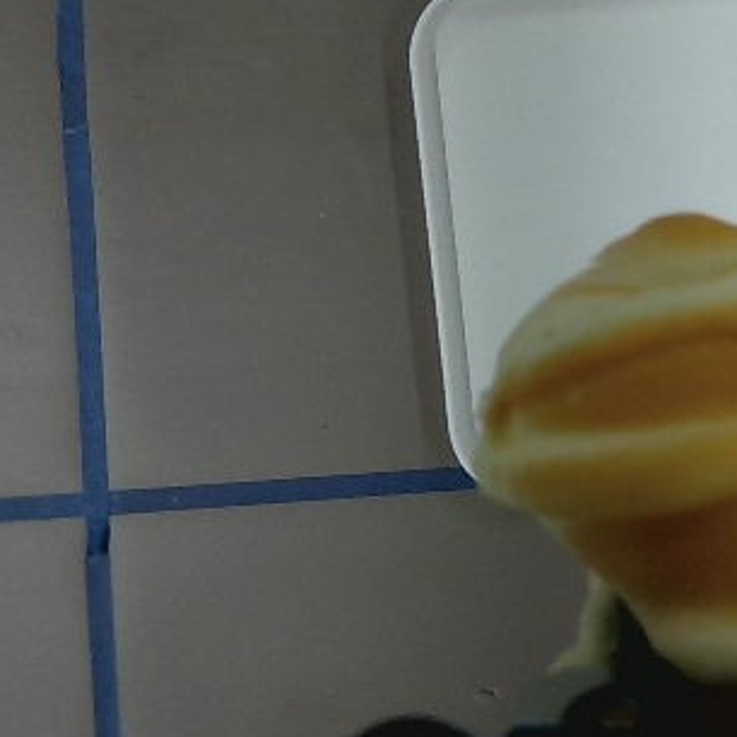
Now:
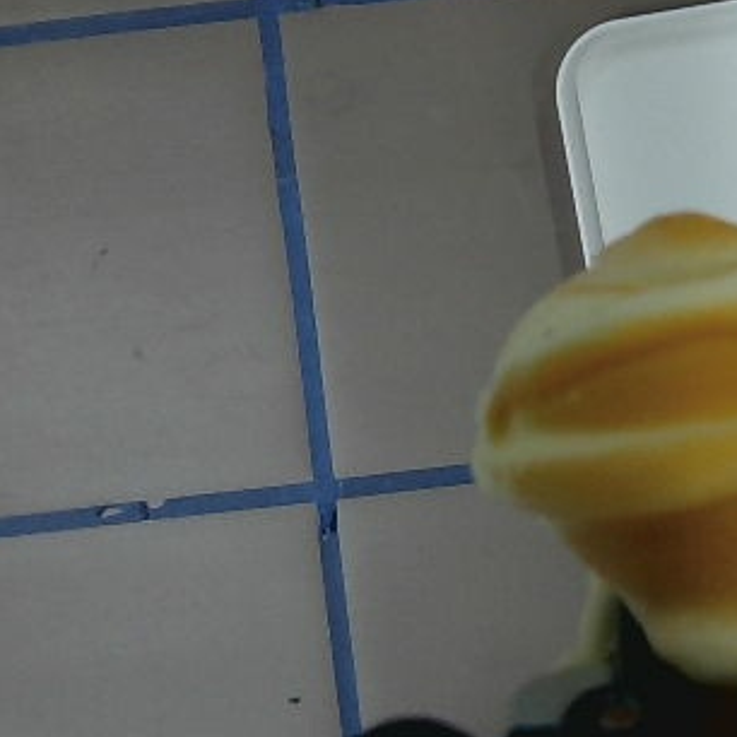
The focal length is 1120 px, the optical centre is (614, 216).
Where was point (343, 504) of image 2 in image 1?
[117, 521]
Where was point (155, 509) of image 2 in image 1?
out of view
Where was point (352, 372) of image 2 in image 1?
[141, 364]
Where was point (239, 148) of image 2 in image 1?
[19, 86]
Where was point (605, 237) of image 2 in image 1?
[456, 225]
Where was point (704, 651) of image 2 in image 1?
moved
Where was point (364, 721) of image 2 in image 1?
out of view
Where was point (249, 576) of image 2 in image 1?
out of view
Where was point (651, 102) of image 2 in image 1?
[520, 74]
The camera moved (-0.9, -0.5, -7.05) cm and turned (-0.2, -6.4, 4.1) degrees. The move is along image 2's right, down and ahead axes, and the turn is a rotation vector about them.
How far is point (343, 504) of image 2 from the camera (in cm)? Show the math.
Match in image 1: (117, 521)
Lens distortion: small
Without the rotation = (117, 521) rotated by (0.2, 6.4, -4.1) degrees = (282, 534)
Disparity in x = 282 - 343 = -61 px
Pixels from centre = 282 - 614 = -332 px
Depth = (focal length * move right - pixels from centre * move ahead) / disparity = (1120 * (-0.9) - (-332) * (-7.05)) / (-61) = (-1008 - 2340.6) / (-61) = -3348.6 / (-61) = 54.9 cm
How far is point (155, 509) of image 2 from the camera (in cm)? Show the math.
Match in image 1: out of view, so can't triangulate
Depth: about 55.4 cm
